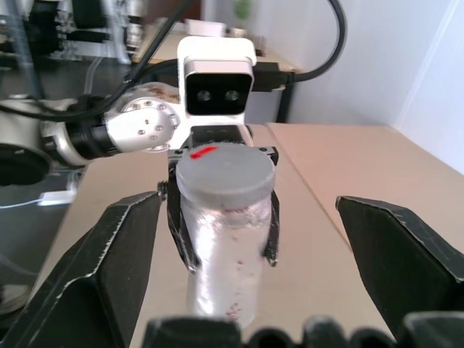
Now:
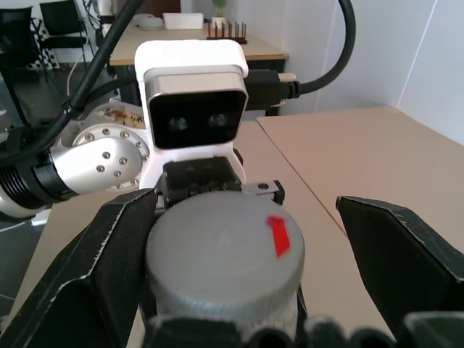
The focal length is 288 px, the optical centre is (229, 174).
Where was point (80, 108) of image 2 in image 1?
[137, 80]
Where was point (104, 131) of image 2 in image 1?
[147, 103]
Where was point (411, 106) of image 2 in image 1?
[411, 129]
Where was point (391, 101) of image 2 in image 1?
[393, 122]
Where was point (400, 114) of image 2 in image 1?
[400, 135]
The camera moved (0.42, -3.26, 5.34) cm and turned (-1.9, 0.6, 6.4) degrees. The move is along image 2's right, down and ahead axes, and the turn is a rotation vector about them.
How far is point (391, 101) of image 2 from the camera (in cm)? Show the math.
In image 1: (393, 122)
Lens distortion: small
With the camera's turn undone = (393, 122) rotated by (1.9, -0.6, -6.4) degrees = (383, 95)
Parallax in x = 383 - 391 = -8 px, too small to triangulate
Estimated depth ≈ 82.0 cm
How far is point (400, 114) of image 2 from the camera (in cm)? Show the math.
In image 1: (400, 135)
Lens distortion: small
With the camera's turn undone = (400, 135) rotated by (1.9, -0.6, -6.4) degrees = (391, 107)
Parallax in x = 391 - 400 = -9 px, too small to triangulate
Estimated depth ≈ 77.7 cm
